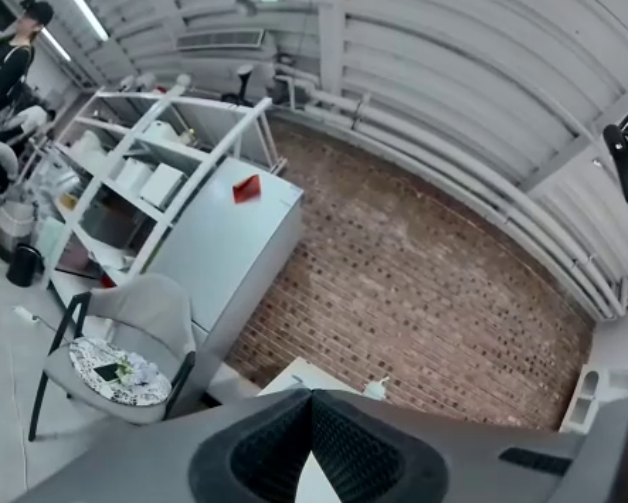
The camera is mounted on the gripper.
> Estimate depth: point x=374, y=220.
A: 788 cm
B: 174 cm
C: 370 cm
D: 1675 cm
B: 174 cm
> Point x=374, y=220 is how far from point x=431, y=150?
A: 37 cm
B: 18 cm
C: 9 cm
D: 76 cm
D: 76 cm
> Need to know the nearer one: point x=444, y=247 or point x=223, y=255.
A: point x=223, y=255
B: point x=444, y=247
A: point x=223, y=255
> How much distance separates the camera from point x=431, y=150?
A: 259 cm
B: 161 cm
B: 161 cm
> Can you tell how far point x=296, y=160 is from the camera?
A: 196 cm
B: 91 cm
A: 196 cm
